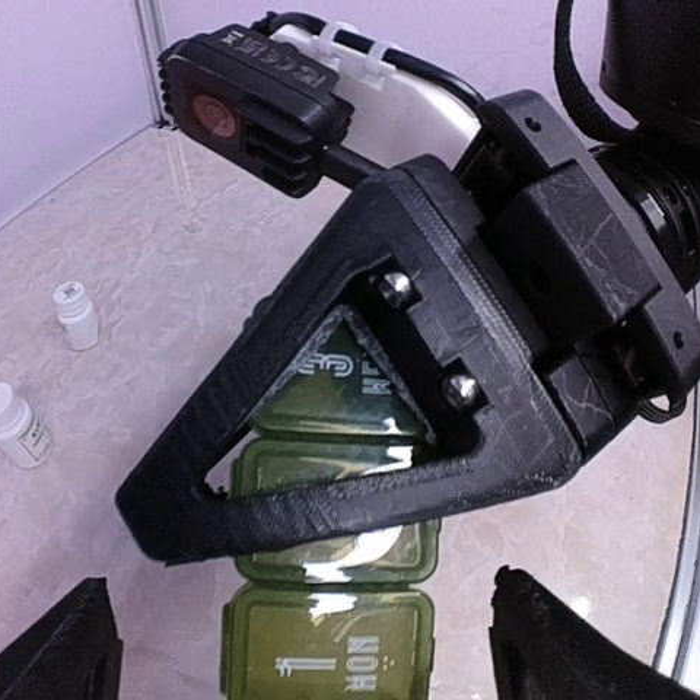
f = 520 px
(1) Laying a cloth over one half of the frame, left or right, which half leaves the smaller white bottle @ <19, 430> uncovered?
Solution: right
(2) To get the smaller white bottle @ <19, 430> centred in the shot as soon as possible, should the camera turn right or left?
Solution: left
